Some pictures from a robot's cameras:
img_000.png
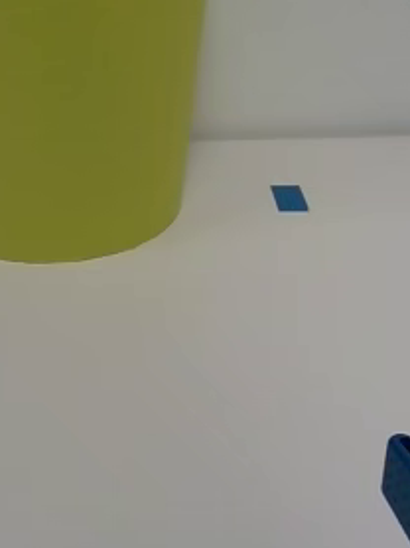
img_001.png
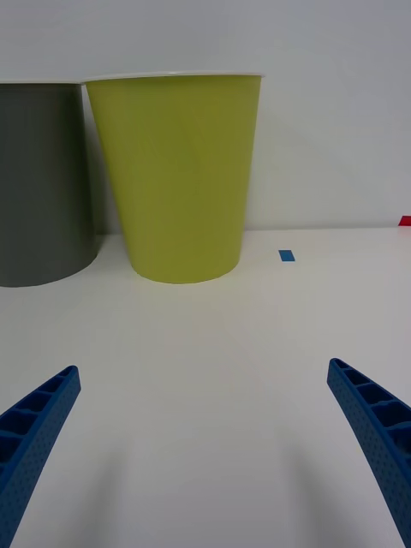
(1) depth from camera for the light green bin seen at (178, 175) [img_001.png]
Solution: 35.3 centimetres.
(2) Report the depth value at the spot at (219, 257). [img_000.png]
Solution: 43.5 centimetres.
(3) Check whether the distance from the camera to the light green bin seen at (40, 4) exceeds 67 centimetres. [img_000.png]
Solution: No.
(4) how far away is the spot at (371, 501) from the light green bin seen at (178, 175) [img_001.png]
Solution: 31.1 centimetres.
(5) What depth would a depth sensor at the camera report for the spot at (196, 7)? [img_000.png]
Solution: 40.0 centimetres.
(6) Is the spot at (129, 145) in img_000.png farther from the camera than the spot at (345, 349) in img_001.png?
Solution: Yes.
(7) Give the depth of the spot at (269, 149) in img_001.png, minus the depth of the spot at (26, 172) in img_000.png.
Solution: 13.5 centimetres.
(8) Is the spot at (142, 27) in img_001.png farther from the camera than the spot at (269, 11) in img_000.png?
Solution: No.
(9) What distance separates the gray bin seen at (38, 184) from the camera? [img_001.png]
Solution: 37.7 centimetres.
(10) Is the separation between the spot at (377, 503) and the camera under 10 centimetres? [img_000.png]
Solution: No.
